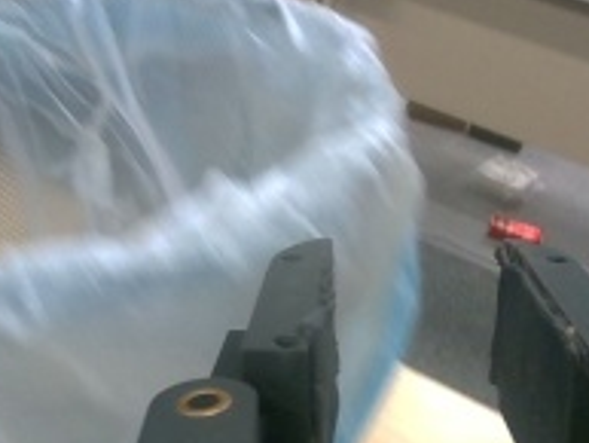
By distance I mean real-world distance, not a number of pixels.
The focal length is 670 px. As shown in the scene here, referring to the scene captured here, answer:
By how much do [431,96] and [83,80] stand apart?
1.425 metres

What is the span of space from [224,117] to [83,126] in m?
0.068

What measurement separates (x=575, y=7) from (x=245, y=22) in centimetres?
128.0

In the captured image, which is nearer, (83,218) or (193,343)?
(193,343)

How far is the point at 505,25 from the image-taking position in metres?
1.453

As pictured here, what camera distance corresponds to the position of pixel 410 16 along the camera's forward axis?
1.568 m

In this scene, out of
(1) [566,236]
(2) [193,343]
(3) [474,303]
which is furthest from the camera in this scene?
(1) [566,236]

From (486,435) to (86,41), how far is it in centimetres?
34.9

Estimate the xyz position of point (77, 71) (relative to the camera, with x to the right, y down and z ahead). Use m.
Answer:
(-0.097, -0.067, 0.312)

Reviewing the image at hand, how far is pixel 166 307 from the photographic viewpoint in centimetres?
13.7

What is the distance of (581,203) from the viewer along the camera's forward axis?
2035mm

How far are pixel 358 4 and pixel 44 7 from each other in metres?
1.417

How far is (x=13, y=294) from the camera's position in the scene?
0.125m

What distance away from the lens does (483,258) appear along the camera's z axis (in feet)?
5.753

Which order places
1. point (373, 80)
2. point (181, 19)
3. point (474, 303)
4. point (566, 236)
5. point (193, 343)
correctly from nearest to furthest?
point (193, 343) → point (373, 80) → point (181, 19) → point (474, 303) → point (566, 236)

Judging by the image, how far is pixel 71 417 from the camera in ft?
0.467

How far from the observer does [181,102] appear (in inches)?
12.15

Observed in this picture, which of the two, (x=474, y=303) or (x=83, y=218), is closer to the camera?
(x=83, y=218)

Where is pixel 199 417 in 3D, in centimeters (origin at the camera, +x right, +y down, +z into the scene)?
(-0.9, 2.0, 6.7)

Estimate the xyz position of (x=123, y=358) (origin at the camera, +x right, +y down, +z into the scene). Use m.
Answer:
(-0.034, 0.028, 0.138)

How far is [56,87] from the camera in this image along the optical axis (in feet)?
1.029

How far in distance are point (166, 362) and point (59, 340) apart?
20mm

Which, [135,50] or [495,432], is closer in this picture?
[135,50]
